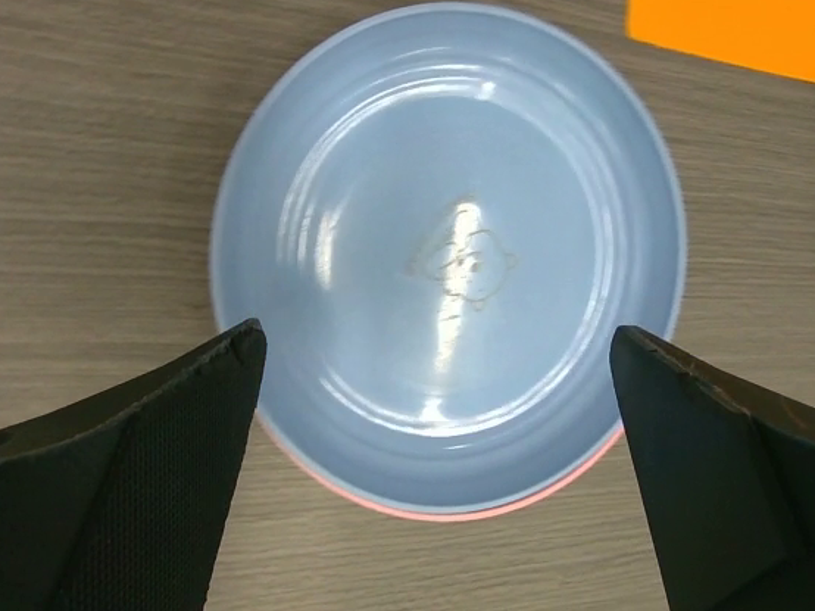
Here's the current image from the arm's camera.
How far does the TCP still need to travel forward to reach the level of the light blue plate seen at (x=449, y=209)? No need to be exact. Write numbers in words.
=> Four inches
